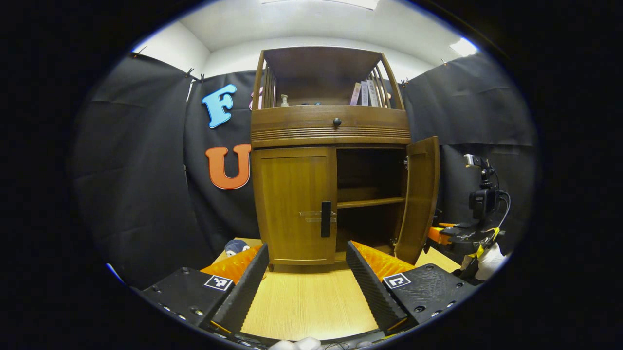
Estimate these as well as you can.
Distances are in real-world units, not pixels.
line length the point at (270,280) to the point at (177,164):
83.7 cm
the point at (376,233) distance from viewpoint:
72.3 cm
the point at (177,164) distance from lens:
65.2 cm
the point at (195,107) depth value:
72.6 cm
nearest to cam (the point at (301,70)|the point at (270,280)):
The point at (270,280)
